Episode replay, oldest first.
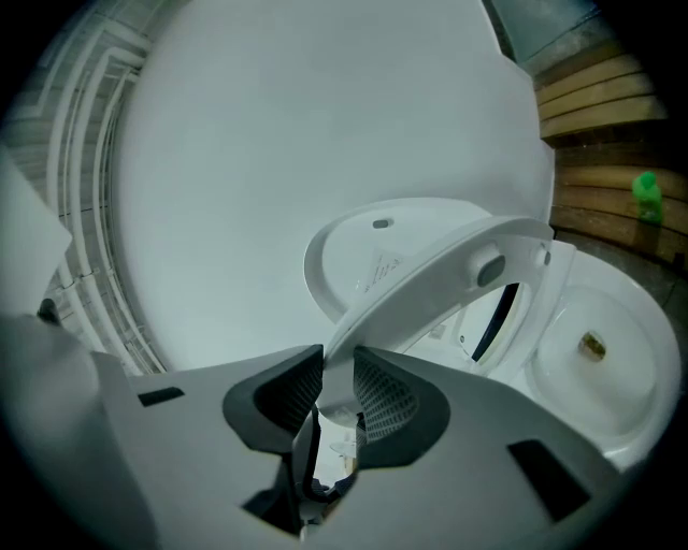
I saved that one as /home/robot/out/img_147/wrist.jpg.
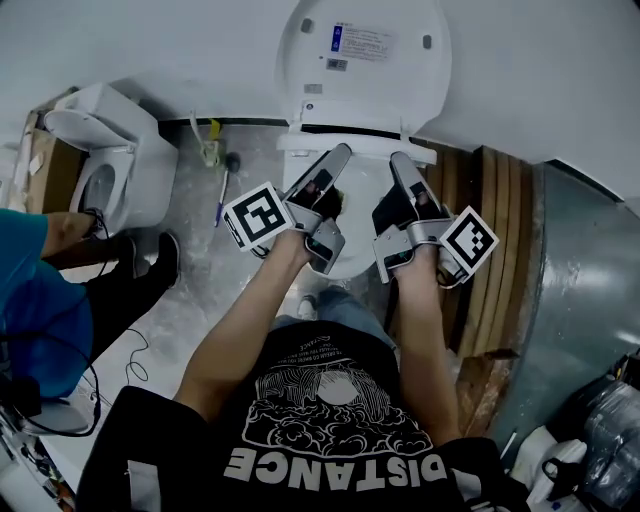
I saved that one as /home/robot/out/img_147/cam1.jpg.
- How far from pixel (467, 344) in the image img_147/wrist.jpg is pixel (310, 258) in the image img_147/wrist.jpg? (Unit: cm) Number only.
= 50.5
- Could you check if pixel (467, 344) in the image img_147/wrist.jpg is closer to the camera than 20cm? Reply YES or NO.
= NO
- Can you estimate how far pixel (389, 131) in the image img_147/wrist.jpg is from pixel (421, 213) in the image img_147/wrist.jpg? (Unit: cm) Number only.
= 25.5
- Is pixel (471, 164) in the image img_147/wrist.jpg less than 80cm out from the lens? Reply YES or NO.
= YES
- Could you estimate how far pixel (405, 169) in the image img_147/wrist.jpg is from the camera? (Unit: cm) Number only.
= 38.6
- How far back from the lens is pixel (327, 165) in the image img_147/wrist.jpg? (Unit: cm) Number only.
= 39.7
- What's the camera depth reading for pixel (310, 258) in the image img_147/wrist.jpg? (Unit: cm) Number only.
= 45.2
